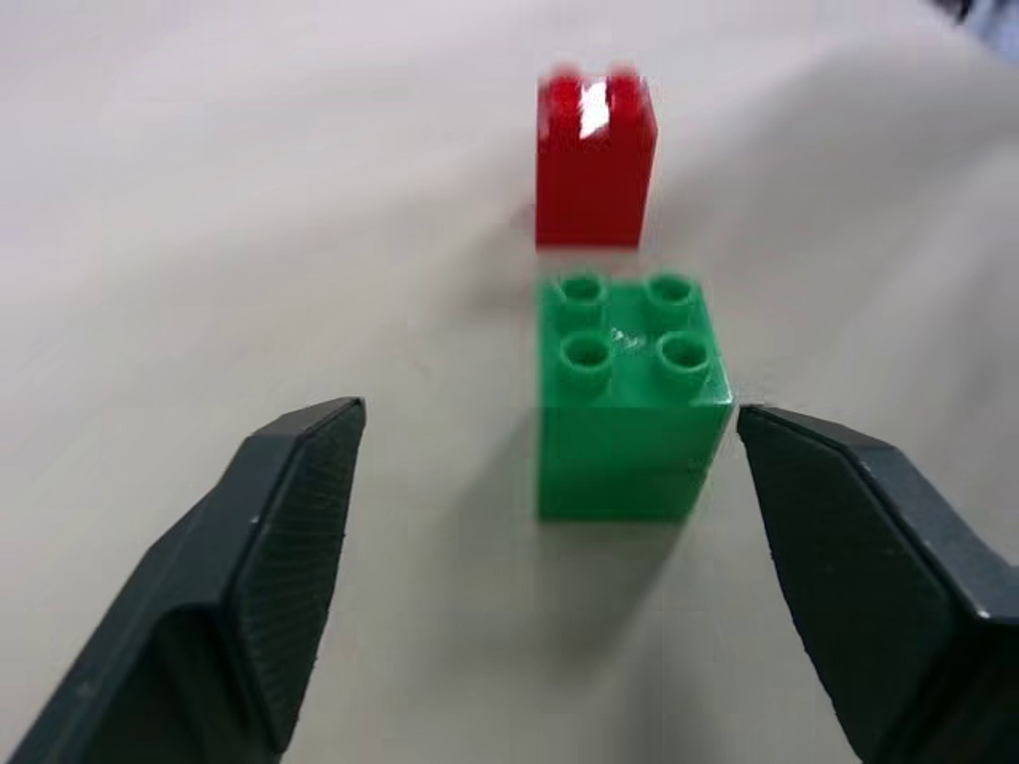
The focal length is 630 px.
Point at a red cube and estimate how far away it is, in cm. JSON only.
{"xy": [593, 159], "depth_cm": 18.5}
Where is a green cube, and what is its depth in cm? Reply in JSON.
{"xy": [629, 390], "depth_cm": 11.2}
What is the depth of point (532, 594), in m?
0.121
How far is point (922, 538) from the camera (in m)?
0.062
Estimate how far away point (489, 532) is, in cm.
13.0
